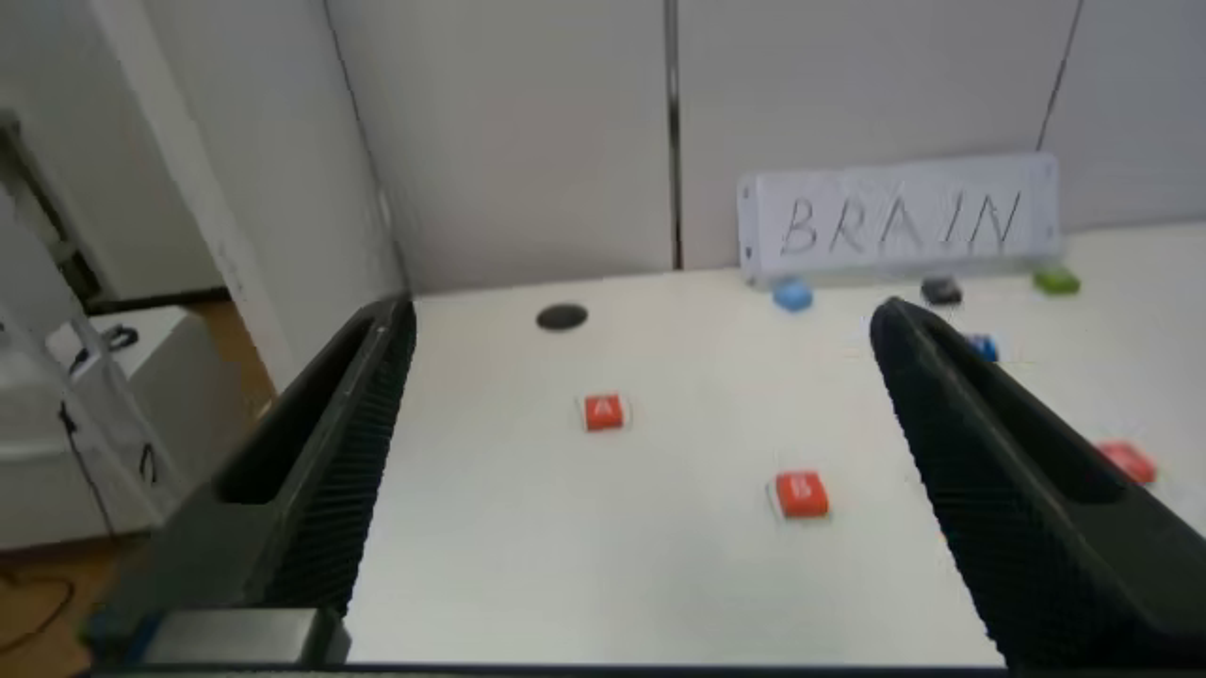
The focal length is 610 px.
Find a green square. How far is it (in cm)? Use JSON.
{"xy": [1058, 281], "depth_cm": 62.2}
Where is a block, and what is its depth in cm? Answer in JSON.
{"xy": [801, 496], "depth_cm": 42.6}
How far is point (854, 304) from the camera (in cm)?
64.6
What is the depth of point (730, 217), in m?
0.708
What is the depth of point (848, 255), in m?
0.678
